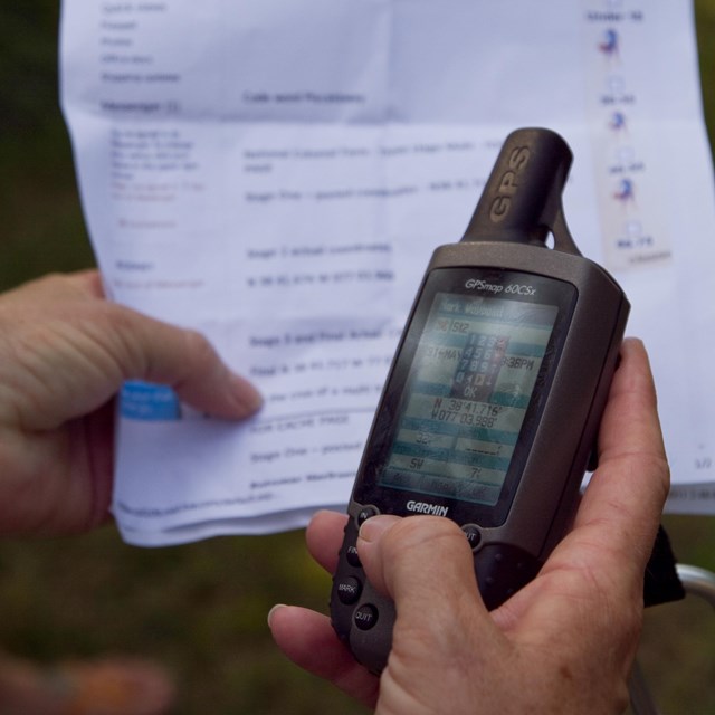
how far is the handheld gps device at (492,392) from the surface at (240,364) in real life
134 mm
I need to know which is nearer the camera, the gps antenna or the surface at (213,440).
The gps antenna
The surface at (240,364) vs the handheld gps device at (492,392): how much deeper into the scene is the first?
111 mm
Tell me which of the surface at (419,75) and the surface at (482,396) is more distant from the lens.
The surface at (419,75)
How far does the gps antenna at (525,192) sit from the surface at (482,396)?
62 mm
